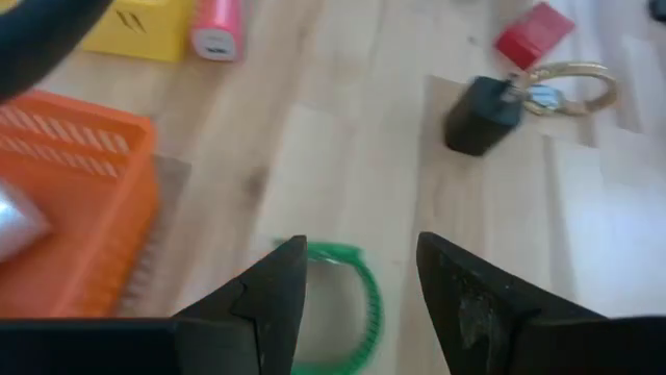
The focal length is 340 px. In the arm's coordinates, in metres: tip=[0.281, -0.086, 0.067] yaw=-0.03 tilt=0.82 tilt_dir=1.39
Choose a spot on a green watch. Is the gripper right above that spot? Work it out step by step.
Green watch: at (353, 297)
Going straight down, the gripper lands at: (332, 291)
Offset right in the picture ≈ 0.011 m
Offset up in the picture ≈ -0.004 m
Picture right, in the arm's axes = (cos(yaw), sin(yaw)) = (cos(-0.03), sin(-0.03)) = (1.000, -0.030)
Picture up, in the arm's axes = (-sin(yaw), cos(yaw)) = (0.030, 1.000)
Move = offset right × picture right + offset up × picture up = 0.011 × (1.000, -0.030) + (-0.004) × (0.030, 1.000) = (0.011, -0.004) m
Goal = tip + move = (0.281, -0.086) + (0.011, -0.004) = (0.292, -0.090) m
Length of the move = √(0.011² + (-0.004)²) = 0.012 m
Lined up (within 0.02 m)? 0.012 < 0.02, so yes
